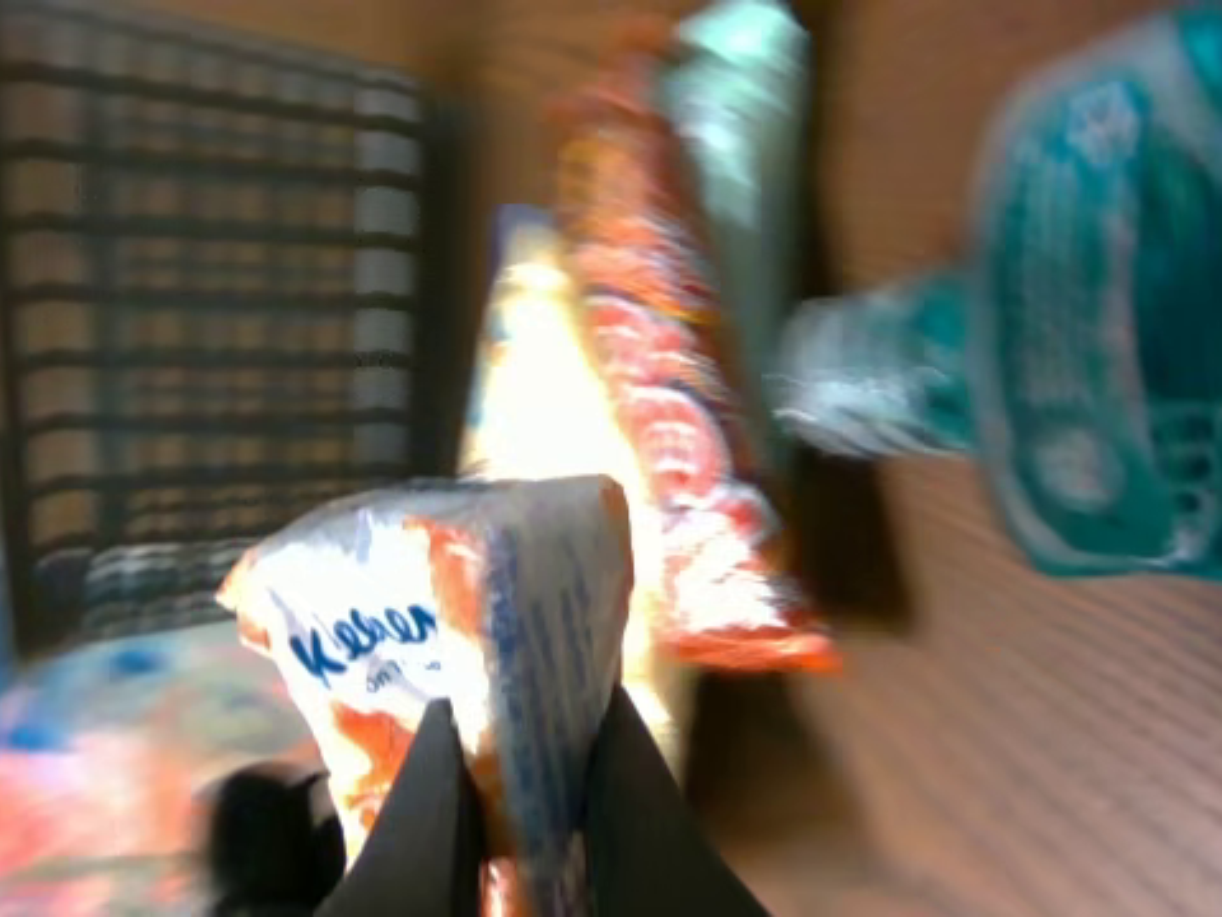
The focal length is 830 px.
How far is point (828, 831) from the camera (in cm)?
20.6
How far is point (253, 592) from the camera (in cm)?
10.5
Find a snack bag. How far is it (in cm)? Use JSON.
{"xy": [739, 625], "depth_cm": 18.7}
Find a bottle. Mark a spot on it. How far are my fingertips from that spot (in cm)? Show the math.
Where the fingertips would meet: at (507, 758), depth ≈ 9.5 cm
Bottle: at (1103, 360), depth ≈ 9.4 cm
Ahead = object depth − fingertip depth = 9.4 − 9.5 = -0.1 cm
Right of the fingertips ≈ 6.9 cm
Down from the fingertips ≈ -4.6 cm
Total distance = √(ahead² + right² + down²) = √((-0.1)² + 6.9² + (-4.6)²) = 8.3 cm
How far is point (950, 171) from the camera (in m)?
0.163
